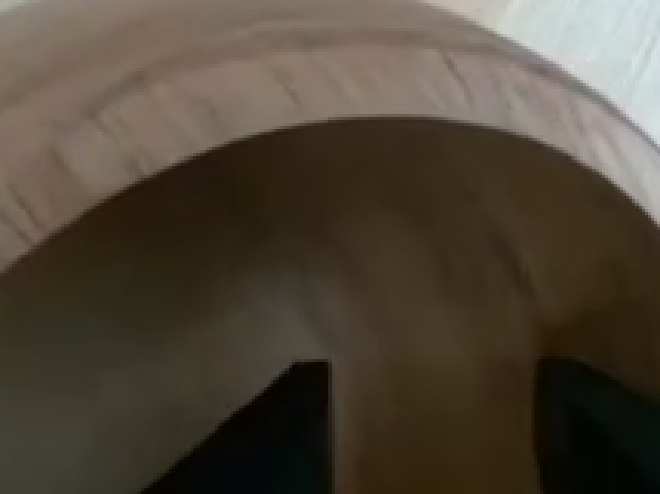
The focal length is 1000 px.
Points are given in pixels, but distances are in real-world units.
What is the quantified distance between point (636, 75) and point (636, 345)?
0.326ft

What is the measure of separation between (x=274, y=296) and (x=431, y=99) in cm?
5.1

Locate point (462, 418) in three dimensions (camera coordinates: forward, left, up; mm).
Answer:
(113, -15, -20)

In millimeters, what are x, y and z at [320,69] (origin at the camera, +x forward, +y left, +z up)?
(67, 1, 12)

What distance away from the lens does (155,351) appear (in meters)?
0.12

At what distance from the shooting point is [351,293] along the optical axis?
116 mm

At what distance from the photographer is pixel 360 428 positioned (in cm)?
12.0

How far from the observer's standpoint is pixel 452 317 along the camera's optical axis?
0.366 feet

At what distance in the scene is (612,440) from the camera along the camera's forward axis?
0.08m

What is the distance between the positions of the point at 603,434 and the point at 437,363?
0.102 ft

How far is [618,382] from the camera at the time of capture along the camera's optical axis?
98mm

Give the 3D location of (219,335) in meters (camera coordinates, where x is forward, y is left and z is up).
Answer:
(0.118, 0.013, -0.010)

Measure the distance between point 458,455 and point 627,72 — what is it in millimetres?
96

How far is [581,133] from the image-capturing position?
0.08 metres

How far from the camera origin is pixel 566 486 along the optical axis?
0.10 metres

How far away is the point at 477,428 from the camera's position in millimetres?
112
